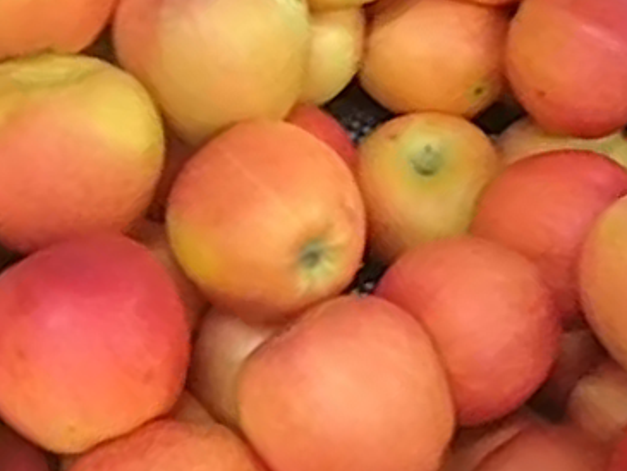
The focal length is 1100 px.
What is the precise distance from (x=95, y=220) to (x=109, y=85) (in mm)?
46

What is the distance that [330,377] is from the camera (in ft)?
1.10

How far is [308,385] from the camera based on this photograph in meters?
0.34

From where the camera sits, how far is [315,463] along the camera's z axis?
33.5 cm

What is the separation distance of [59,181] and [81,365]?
6.4 cm

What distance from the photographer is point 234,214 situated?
1.220 ft

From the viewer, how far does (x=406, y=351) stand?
0.35 meters

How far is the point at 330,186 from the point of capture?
0.38 metres

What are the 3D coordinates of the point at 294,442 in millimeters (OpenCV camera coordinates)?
(-6, 64, 336)

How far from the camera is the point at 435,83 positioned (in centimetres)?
48.4

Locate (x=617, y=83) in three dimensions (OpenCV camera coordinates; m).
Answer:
(0.121, -0.061, 0.432)

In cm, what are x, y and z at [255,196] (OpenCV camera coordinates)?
(-1.9, -1.3, 37.0)

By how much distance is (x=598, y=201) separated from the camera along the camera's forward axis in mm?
408

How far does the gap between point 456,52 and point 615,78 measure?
7.7cm

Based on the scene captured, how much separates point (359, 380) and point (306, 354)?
0.061 feet

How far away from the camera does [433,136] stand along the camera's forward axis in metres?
0.47
